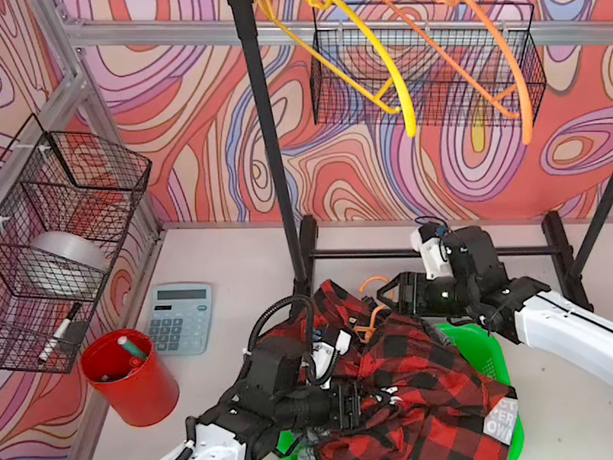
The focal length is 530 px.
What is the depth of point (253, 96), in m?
0.753
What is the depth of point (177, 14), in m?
0.906
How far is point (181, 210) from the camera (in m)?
1.241
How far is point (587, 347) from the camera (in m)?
0.576
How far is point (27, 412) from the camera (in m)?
0.835
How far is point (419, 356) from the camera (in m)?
0.826
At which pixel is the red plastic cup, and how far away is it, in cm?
(122, 364), 84.6 cm
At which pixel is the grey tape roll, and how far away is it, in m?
(72, 264), 0.714 m
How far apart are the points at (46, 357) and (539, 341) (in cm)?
64.2
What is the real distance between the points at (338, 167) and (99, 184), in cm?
46.8
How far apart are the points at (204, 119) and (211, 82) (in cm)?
8.8
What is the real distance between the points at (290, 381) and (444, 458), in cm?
24.5
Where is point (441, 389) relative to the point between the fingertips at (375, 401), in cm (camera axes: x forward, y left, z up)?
-4.0, -9.6, 2.7
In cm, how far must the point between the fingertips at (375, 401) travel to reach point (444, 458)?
13.7
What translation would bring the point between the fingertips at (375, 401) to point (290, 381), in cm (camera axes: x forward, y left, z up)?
-13.5, 10.7, 5.7
